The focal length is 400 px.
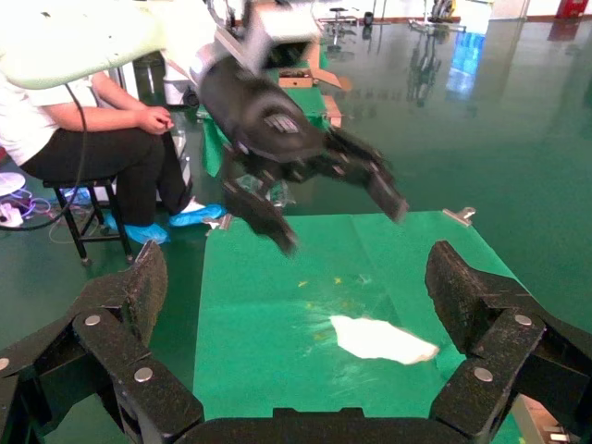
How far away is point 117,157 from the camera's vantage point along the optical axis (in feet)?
5.01

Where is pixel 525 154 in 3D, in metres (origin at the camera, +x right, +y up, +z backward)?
(1.469, 0.430, -2.687)

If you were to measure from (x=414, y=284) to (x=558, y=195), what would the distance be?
195.1 cm

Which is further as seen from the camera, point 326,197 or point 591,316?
point 326,197

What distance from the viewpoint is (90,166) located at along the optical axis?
1502mm

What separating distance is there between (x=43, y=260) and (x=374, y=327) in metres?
1.80

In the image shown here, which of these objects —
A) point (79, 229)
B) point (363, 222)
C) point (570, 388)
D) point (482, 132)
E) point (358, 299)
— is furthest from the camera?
point (482, 132)

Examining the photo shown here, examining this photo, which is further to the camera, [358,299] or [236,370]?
[358,299]

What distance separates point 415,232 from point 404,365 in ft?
1.20

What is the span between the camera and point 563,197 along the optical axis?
2.27 metres

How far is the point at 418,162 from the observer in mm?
2583

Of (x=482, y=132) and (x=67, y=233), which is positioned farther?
(x=482, y=132)

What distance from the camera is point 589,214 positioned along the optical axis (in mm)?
2135

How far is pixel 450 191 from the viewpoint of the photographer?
90.70 inches

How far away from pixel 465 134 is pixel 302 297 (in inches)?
103.70

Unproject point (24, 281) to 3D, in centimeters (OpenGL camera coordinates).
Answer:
(-122.5, -27.0, -172.4)

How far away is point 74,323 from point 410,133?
9.974ft

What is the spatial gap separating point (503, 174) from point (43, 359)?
8.909ft

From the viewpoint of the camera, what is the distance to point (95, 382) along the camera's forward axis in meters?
0.10

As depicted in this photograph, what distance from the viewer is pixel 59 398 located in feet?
0.29

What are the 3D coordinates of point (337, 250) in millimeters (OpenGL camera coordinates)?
(83, -59, -840)

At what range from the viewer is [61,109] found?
1.39m

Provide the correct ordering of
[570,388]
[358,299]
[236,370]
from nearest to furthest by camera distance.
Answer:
[570,388] < [236,370] < [358,299]
